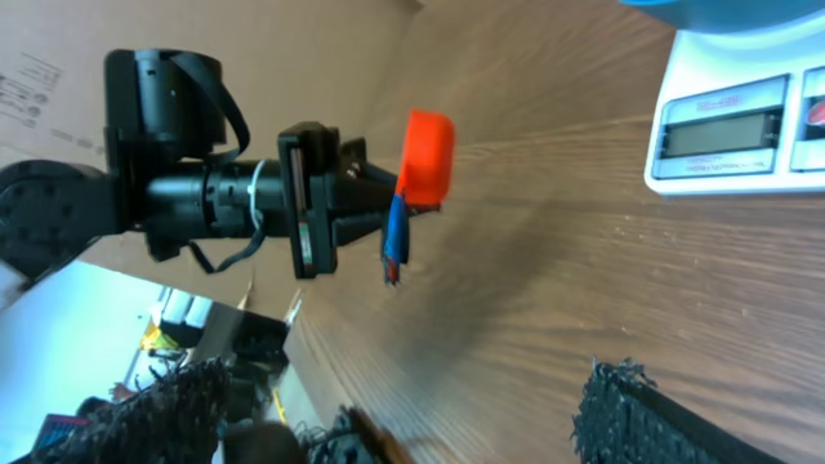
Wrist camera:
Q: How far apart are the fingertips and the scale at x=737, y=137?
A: 25.0 cm.
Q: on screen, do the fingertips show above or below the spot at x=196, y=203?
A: Below.
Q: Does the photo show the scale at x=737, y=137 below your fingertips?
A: No.
